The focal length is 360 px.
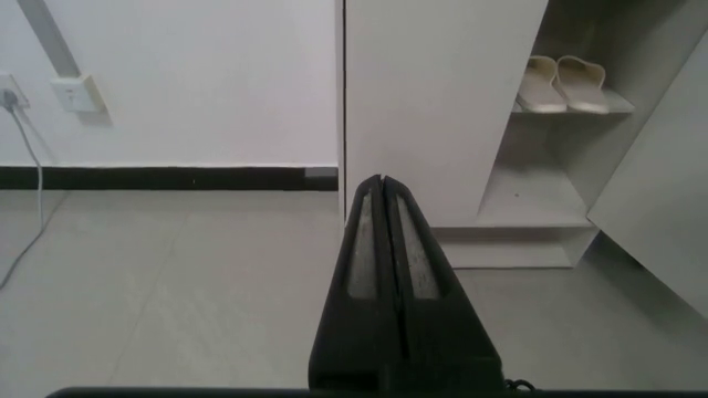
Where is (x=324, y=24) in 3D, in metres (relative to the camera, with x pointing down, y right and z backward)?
(-0.349, -0.053, -0.706)

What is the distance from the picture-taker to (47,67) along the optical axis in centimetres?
75.4

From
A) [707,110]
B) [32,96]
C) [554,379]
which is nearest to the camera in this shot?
[707,110]

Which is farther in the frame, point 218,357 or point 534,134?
point 534,134

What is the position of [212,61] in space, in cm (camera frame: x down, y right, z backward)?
(-29.5, -28.7, -75.0)

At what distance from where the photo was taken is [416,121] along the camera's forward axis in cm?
53.7

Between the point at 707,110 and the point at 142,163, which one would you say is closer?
the point at 707,110

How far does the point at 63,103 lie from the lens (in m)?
0.782

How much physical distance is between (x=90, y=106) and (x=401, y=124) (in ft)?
2.278

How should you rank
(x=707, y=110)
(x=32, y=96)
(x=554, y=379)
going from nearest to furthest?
(x=707, y=110), (x=554, y=379), (x=32, y=96)

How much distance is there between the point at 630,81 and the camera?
615 millimetres

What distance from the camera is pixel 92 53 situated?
73.7cm

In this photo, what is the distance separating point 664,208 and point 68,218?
123.6cm

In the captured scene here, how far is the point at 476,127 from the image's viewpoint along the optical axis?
54.9 centimetres

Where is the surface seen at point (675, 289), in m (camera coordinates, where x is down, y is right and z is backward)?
(0.137, 0.517, -0.573)

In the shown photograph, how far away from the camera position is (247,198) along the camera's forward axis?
933 millimetres

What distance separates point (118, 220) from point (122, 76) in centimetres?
34.1

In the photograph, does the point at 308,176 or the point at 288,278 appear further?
the point at 308,176

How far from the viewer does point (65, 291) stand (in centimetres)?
75.1

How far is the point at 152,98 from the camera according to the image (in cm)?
80.3

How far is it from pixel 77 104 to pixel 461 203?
0.831 meters

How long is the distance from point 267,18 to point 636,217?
29.73 inches

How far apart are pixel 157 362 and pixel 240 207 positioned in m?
0.389
